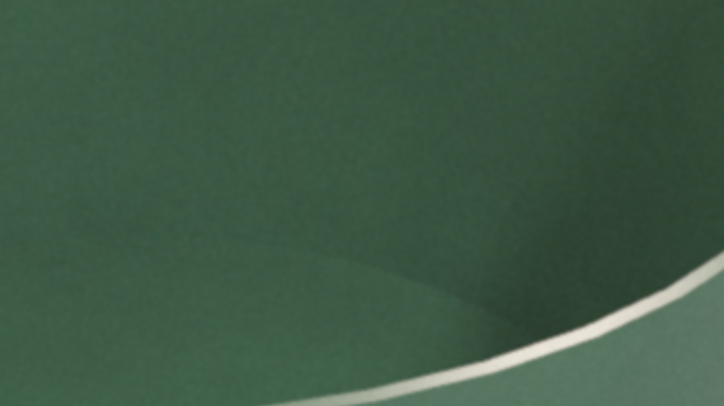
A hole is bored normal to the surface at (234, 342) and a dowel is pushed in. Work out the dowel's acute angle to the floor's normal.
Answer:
0 degrees
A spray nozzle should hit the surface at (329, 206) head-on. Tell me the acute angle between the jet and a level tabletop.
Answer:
11 degrees
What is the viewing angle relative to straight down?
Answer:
62 degrees
